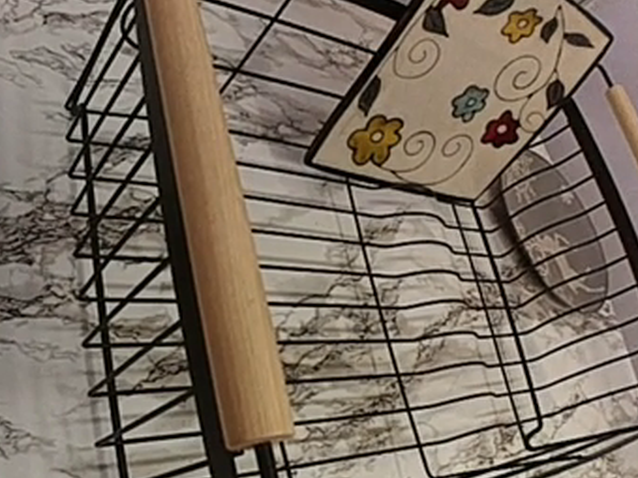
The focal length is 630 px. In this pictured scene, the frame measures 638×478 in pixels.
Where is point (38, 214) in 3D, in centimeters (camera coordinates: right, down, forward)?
(-16.7, -1.6, 35.2)

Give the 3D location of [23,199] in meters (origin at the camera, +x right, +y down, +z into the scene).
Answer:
(-0.176, -0.025, 0.350)

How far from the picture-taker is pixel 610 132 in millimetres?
827

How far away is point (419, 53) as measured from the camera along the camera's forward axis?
0.441 m

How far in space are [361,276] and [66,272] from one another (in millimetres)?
234

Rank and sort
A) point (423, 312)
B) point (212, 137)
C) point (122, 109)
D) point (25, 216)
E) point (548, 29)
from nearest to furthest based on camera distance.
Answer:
point (212, 137) < point (25, 216) < point (122, 109) < point (548, 29) < point (423, 312)

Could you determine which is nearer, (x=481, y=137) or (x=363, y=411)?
(x=363, y=411)

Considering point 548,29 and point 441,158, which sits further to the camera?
point 441,158

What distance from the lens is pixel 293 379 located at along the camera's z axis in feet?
1.349

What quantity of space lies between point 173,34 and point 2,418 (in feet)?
0.709

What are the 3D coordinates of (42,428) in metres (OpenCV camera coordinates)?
(-0.143, 0.099, 0.298)

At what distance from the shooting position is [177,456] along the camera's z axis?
1.107 feet

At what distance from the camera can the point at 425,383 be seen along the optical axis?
1.607ft

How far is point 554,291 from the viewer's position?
2.237 ft

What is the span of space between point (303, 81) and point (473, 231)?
8.79 inches

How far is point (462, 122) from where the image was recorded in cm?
51.9

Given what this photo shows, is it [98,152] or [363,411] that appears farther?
[363,411]

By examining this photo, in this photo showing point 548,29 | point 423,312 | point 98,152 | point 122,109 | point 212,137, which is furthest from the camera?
point 423,312

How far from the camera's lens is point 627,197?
0.810 m

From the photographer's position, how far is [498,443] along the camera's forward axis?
0.513 meters

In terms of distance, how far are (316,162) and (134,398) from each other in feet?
0.753

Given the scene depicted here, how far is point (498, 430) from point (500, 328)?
4.08 inches

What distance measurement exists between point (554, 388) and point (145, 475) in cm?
44.0
